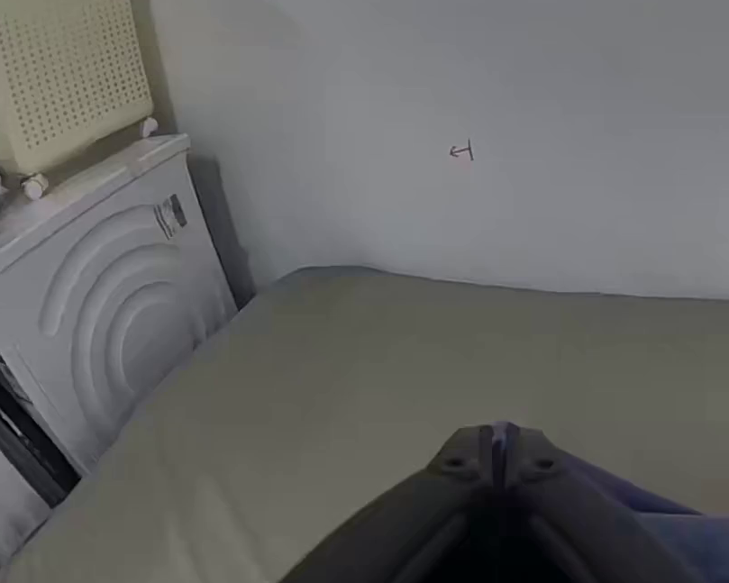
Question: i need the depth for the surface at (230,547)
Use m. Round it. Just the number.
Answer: 0.62

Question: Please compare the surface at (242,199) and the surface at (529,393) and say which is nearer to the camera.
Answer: surface at (529,393)

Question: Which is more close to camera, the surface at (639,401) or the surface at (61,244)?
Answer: surface at (639,401)

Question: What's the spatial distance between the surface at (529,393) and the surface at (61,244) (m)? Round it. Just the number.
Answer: 0.82

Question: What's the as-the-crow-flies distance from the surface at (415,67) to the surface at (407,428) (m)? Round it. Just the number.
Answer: 0.61

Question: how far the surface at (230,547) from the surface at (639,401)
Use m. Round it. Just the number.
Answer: 0.60

